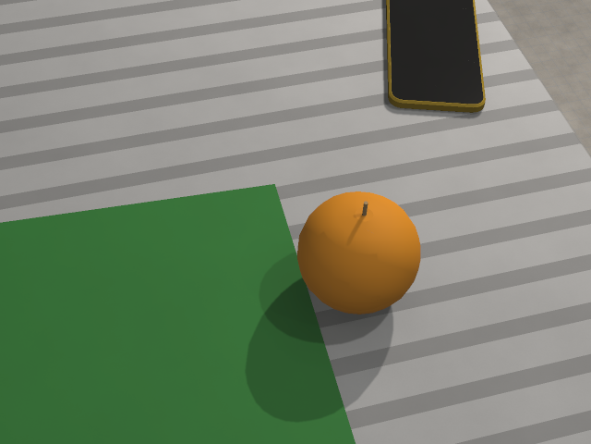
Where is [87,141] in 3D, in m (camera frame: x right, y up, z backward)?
(-0.146, 0.057, -0.773)

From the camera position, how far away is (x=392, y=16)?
0.870 meters

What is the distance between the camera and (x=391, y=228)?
25.27 inches

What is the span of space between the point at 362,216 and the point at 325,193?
11.0cm

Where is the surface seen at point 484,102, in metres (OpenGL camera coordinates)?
(0.139, 0.088, -0.810)

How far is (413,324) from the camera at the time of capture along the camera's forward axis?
2.234 ft

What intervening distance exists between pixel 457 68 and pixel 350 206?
9.02 inches

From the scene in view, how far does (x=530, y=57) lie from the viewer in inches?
73.21

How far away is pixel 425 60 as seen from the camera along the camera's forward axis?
836mm

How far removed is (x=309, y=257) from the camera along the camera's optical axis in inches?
25.51

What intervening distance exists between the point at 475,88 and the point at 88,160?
0.943 ft

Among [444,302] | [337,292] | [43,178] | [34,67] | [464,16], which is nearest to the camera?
[337,292]

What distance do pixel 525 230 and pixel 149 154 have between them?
10.35 inches

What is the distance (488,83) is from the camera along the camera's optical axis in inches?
32.85

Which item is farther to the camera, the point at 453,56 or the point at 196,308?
the point at 453,56

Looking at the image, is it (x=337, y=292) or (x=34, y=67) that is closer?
(x=337, y=292)

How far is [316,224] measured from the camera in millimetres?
651

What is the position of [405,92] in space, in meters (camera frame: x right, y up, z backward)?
(0.081, 0.095, -0.811)

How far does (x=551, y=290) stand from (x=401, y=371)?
11.9 centimetres

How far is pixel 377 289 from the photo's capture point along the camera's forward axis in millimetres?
640

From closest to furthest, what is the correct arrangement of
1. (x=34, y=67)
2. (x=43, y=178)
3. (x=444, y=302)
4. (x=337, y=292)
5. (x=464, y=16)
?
(x=337, y=292)
(x=444, y=302)
(x=43, y=178)
(x=34, y=67)
(x=464, y=16)

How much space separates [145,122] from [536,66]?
1189mm

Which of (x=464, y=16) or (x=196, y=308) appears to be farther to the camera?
(x=464, y=16)
